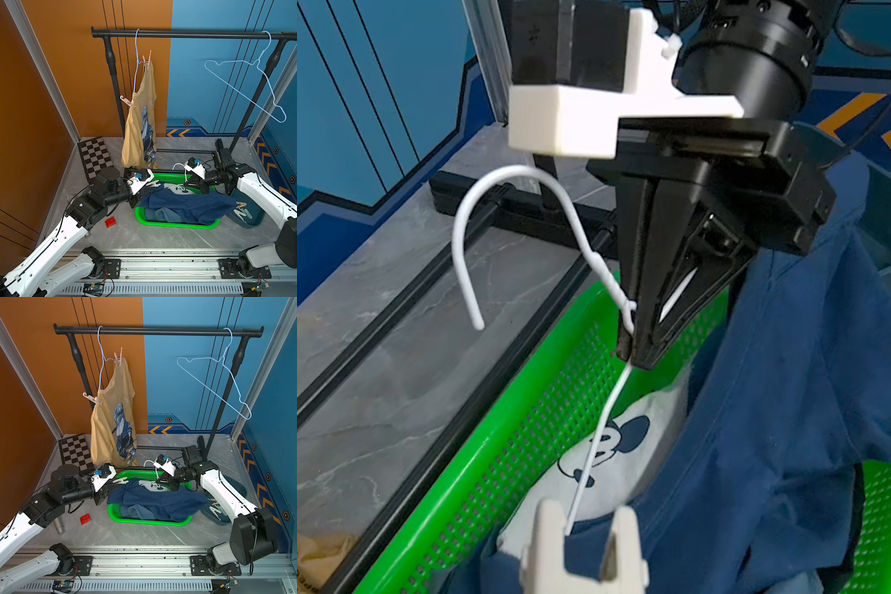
I'd like to know which is nearer the camera: the spot at (364, 298) or the spot at (454, 485).
The spot at (454, 485)
Estimate the true distance between the spot at (821, 176) and the spot at (454, 485). A rough figure will do.
264 mm
Which is at less depth: the spot at (358, 309) or the spot at (821, 176)?
The spot at (821, 176)
How far back from the lens is the spot at (565, 398)? A rough figure will do.
415 mm
